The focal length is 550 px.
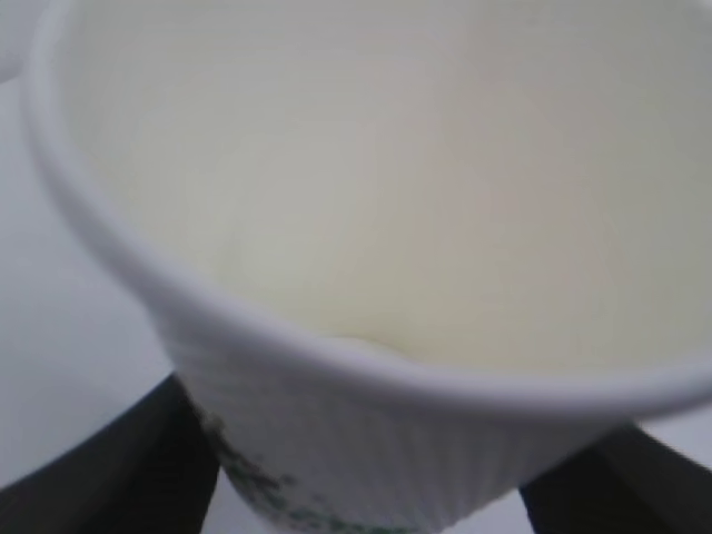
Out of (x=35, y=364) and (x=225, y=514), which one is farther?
(x=35, y=364)

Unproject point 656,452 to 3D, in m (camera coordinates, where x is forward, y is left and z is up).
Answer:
(0.076, -0.041, -0.028)

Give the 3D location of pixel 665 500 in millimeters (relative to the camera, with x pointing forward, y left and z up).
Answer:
(66, -37, -30)

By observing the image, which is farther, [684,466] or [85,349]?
[85,349]

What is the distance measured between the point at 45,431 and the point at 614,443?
21.9 centimetres

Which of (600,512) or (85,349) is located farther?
(85,349)

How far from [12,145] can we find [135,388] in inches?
9.38

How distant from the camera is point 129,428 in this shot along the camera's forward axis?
8.1 cm

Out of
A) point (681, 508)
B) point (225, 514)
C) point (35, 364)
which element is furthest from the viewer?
point (35, 364)

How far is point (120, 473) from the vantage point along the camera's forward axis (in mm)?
70

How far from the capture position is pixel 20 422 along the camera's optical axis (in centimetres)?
22.2

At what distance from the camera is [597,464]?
3.02 inches

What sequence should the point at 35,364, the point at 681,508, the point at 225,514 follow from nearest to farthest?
the point at 681,508 → the point at 225,514 → the point at 35,364

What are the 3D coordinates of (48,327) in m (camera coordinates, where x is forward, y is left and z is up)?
(0.260, 0.145, -0.037)

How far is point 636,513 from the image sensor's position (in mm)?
69

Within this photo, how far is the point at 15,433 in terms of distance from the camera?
218mm

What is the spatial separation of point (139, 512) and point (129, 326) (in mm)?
204

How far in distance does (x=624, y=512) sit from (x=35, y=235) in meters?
0.322

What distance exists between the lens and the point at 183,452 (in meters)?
0.090

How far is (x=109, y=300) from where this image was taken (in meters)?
0.274

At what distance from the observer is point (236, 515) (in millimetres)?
196

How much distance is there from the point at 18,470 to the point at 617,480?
8.54 inches
